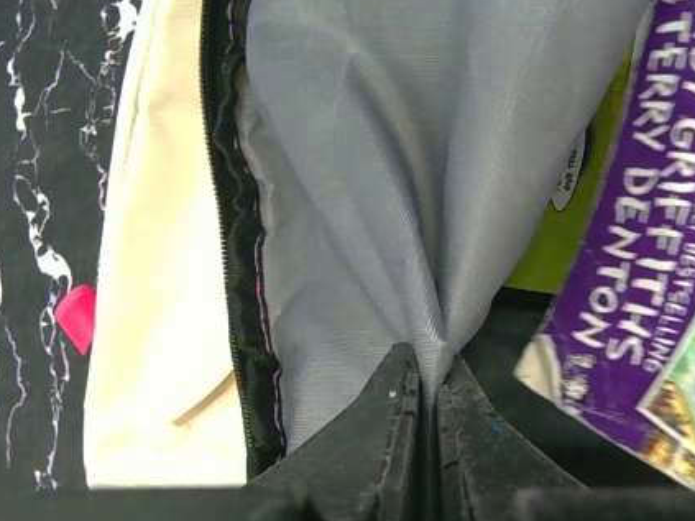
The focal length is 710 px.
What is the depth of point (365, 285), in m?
0.150
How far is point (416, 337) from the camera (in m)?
0.131
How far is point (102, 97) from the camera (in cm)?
41.4
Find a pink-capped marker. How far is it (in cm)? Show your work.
Position in the image: (76, 304)
Opposite edges: (73, 342), (76, 288)
Span in the image = √((76 − 73)² + (342 − 288)²) = 54 px
Actual span ≈ 2.9 cm
Distance = focal length × actual span ÷ span in the image = 710 × 2.9 ÷ 54 = 38.1 cm
